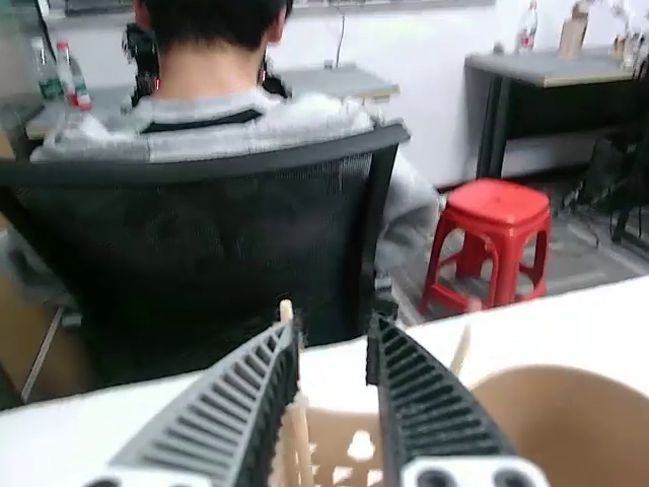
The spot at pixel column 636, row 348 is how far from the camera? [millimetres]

Roughly 373 mm from the viewpoint.

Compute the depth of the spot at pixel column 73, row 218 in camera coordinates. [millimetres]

Roughly 482 mm.

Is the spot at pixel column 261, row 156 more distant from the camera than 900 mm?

no

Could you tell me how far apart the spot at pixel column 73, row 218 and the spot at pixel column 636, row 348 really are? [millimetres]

Roughly 534 mm.

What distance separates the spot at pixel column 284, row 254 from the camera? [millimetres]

That's 545 mm.

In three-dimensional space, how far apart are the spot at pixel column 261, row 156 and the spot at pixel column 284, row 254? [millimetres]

Around 129 mm, point to point.

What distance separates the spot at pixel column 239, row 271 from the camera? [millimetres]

Roughly 546 mm.

